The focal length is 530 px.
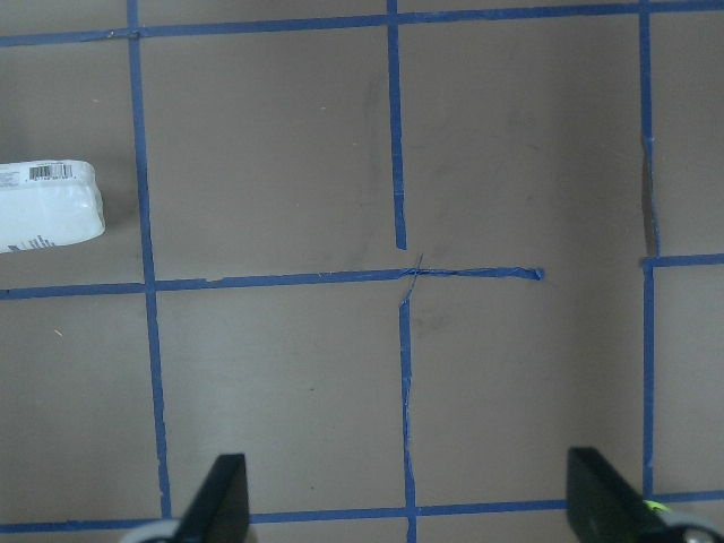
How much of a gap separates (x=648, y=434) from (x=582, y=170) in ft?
0.892

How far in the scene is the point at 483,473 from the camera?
0.526 m

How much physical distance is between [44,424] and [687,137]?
68.5 cm

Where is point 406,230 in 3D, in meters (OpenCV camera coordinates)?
(0.042, -0.042, 0.506)

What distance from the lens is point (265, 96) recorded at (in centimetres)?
49.4

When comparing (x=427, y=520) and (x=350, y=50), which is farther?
(x=427, y=520)

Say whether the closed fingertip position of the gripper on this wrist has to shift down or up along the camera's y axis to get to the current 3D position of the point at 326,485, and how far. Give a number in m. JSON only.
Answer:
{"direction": "down", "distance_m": 0.155}

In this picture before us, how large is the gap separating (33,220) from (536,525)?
21.54 inches

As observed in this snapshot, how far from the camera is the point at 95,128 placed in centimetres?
49.6

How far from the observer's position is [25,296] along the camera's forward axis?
1.667ft

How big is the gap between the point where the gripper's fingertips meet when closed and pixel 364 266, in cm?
35.4

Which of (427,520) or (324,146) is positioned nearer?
(324,146)

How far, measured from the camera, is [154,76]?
49.2cm

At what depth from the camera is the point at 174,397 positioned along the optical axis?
0.517 metres

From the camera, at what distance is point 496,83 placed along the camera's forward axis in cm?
49.4

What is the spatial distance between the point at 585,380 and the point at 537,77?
0.297 meters

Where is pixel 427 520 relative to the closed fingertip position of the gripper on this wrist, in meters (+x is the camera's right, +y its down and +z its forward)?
(0.052, 0.192, 0.370)

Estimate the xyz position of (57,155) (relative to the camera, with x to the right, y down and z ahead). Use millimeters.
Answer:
(-291, -112, 498)

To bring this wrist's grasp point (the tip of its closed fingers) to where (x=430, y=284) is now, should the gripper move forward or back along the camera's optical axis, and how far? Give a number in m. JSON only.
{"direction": "forward", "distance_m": 0.349}

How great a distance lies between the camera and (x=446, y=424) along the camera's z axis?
0.521m

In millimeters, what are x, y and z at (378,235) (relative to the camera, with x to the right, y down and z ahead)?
(14, -36, 506)

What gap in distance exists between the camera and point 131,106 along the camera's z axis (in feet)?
1.620

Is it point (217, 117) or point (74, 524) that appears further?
point (74, 524)

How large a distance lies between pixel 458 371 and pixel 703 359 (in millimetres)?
242

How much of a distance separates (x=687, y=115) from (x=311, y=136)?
35.7 centimetres
